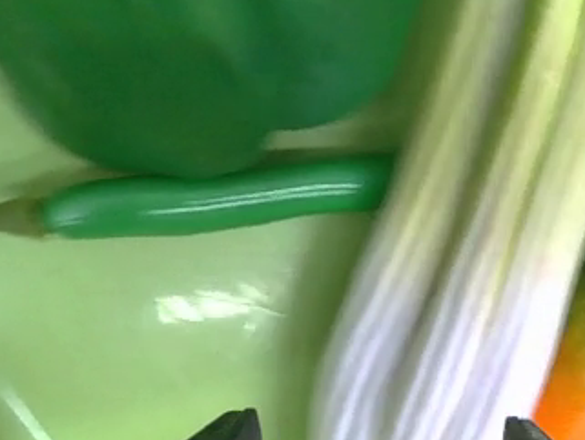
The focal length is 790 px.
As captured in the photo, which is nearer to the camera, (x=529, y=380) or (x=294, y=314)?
(x=529, y=380)

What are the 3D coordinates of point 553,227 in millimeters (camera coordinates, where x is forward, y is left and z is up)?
(182, -62, -2)

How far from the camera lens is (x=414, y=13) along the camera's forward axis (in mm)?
178

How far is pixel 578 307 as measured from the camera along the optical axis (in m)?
0.209

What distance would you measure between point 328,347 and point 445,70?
0.079 m

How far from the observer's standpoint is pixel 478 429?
0.648ft

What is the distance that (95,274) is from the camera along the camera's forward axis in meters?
0.215

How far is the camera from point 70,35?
5.89 inches

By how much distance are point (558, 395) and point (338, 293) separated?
7.0cm

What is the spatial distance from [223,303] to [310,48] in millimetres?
90

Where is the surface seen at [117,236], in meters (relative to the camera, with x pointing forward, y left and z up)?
(0.199, 0.041, -0.005)

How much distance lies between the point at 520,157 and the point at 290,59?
0.058 metres

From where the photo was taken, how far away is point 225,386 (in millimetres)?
234

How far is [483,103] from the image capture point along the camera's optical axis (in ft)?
0.603

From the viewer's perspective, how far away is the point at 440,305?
0.631 feet

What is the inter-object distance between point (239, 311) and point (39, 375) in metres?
0.055

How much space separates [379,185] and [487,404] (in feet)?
0.207

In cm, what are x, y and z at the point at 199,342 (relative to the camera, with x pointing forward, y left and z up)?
(22.8, 2.6, -3.5)

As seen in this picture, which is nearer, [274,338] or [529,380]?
[529,380]

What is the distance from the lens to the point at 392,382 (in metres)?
0.204

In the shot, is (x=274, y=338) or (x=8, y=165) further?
(x=274, y=338)
